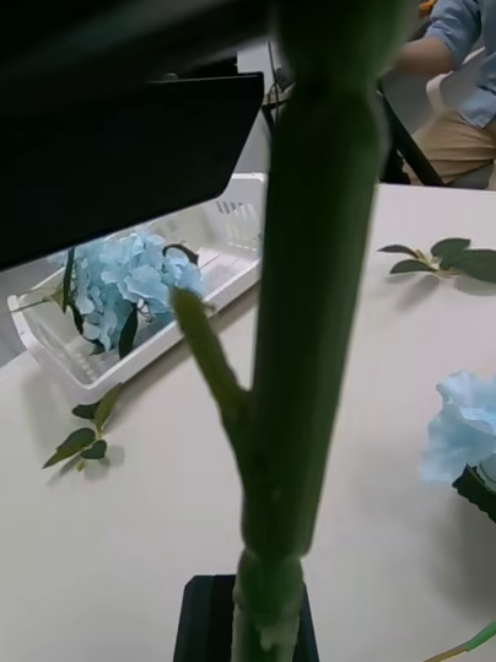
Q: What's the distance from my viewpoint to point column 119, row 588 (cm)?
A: 35.7cm
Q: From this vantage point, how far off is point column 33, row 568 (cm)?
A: 41.7cm
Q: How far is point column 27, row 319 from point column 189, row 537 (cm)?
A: 38.2cm
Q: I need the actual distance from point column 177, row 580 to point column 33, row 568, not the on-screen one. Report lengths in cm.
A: 16.2cm
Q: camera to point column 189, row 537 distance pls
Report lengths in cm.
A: 36.8cm
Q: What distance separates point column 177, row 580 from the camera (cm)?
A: 34.2cm
